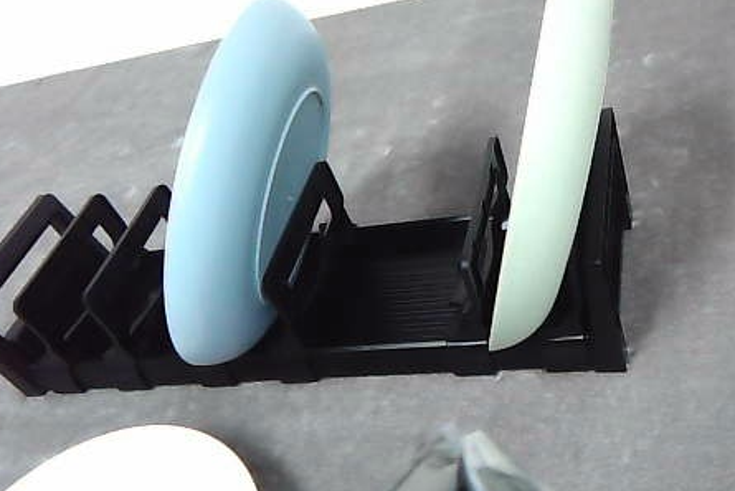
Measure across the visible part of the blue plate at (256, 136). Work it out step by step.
Real size ≈ 18.4 cm
Edge pixels: (190, 363), (295, 10)
Apparent size = √((295 - 190)² + (363 - 10)²) = 368 px
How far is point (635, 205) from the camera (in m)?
0.460
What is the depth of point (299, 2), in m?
0.789
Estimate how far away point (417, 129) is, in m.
0.593
